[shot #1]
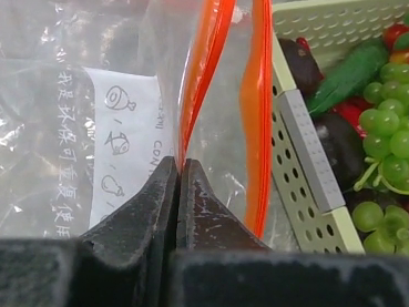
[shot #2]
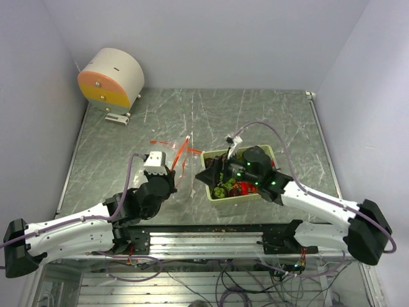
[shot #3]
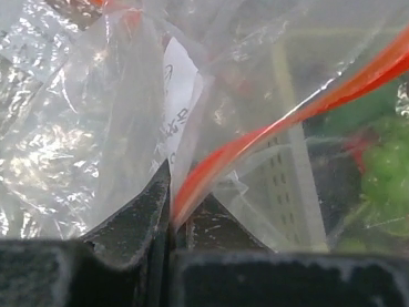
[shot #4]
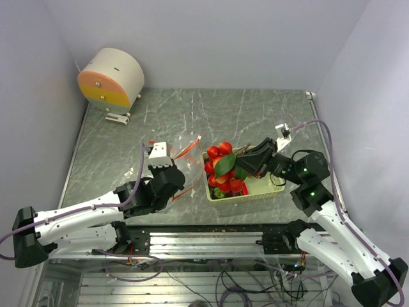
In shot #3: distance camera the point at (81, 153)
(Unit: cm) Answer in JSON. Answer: {"estimate_cm": 32.0}
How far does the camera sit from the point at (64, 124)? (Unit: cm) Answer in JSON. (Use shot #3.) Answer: {"estimate_cm": 32.0}
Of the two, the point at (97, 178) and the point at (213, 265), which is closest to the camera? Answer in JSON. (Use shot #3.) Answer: {"estimate": "point at (213, 265)"}
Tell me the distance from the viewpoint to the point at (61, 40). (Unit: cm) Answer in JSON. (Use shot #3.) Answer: {"estimate_cm": 33.2}
